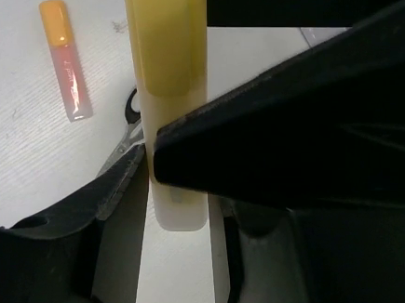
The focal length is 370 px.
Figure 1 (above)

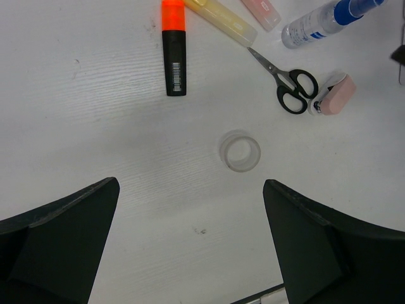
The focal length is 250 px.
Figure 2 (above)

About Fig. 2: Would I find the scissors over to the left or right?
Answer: right
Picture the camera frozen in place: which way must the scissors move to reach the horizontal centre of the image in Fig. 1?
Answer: right
